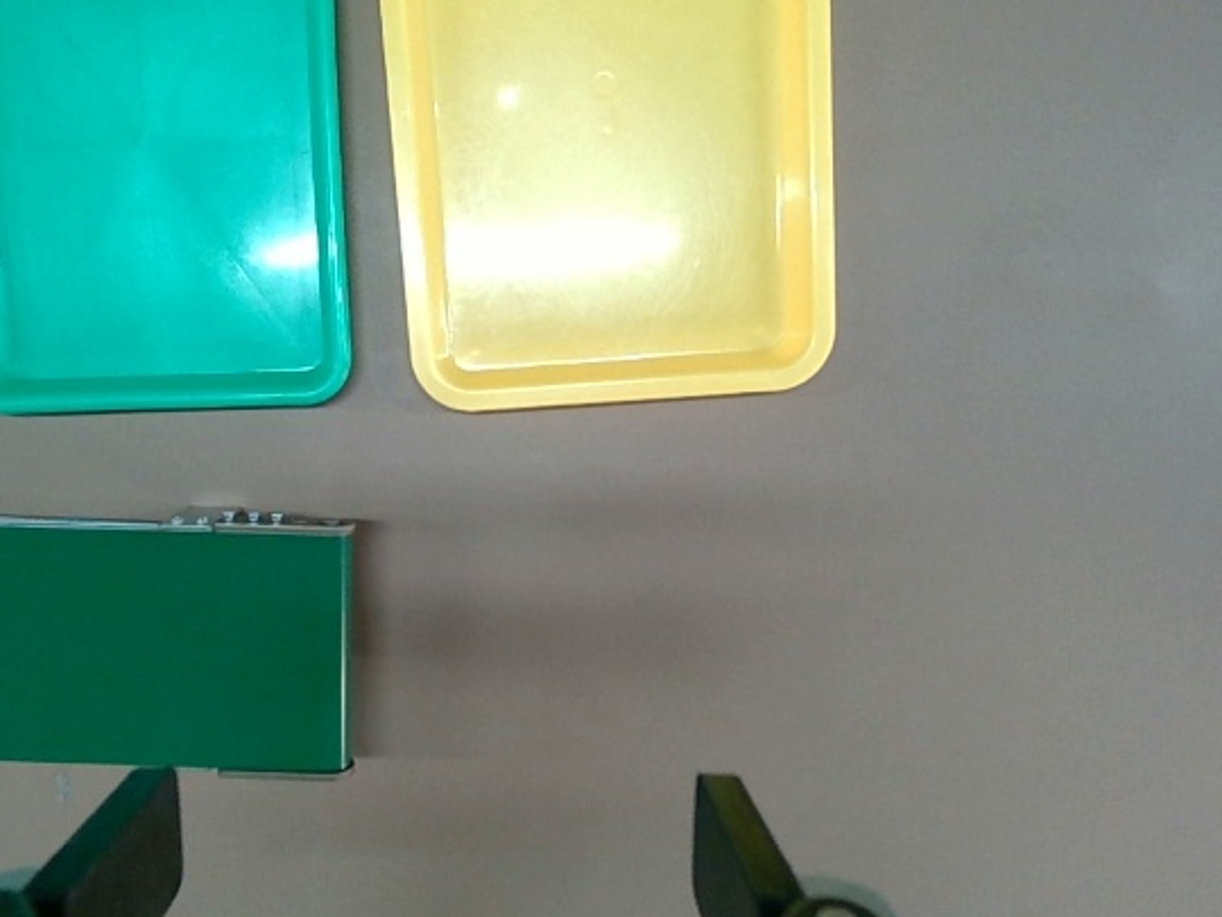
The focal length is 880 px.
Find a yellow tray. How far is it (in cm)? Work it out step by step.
Position in the image: (612, 93)
Opposite edges: (397, 171), (829, 161)
Span in pixels = sqrt((829 - 397)**2 + (171 - 161)**2) = 432 px
True span ~ 26.4 cm
Depth = focal length * true span / span in pixels = 880 * 26.4 / 432 = 53.8 cm
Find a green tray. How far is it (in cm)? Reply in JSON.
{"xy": [127, 87], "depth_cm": 54.7}
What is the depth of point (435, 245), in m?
0.56
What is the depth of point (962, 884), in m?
0.62
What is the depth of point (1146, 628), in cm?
59.6
